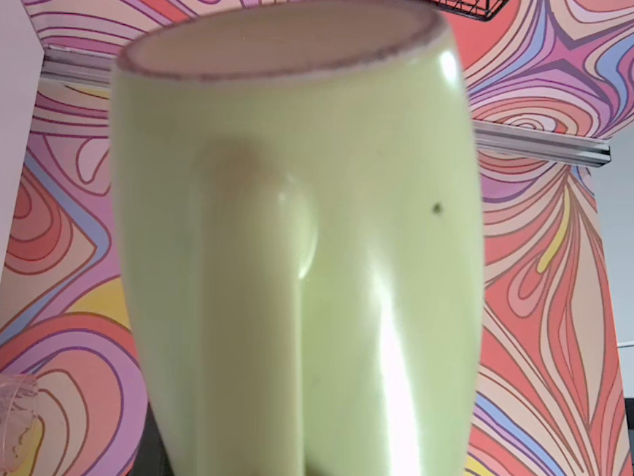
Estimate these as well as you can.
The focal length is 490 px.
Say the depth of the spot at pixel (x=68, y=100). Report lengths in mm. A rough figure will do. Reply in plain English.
As far as I can tell, the spot at pixel (x=68, y=100) is 735 millimetres from the camera.

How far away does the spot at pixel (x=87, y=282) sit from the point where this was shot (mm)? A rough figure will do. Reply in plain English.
The spot at pixel (x=87, y=282) sits 666 millimetres from the camera.

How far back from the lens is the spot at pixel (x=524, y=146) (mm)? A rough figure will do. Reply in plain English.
The z-distance from the camera to the spot at pixel (x=524, y=146) is 891 millimetres.

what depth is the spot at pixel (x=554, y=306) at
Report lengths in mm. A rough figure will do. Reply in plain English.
Measured from the camera, the spot at pixel (x=554, y=306) is 821 millimetres away.

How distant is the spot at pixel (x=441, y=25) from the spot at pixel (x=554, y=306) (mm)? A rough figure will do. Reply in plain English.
The spot at pixel (x=554, y=306) and the spot at pixel (x=441, y=25) are 835 millimetres apart.

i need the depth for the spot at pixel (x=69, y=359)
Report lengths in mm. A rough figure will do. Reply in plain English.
From the viewpoint of this photo, the spot at pixel (x=69, y=359) is 634 millimetres away.

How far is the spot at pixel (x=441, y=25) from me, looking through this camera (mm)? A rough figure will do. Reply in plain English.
The spot at pixel (x=441, y=25) is at a depth of 83 millimetres.

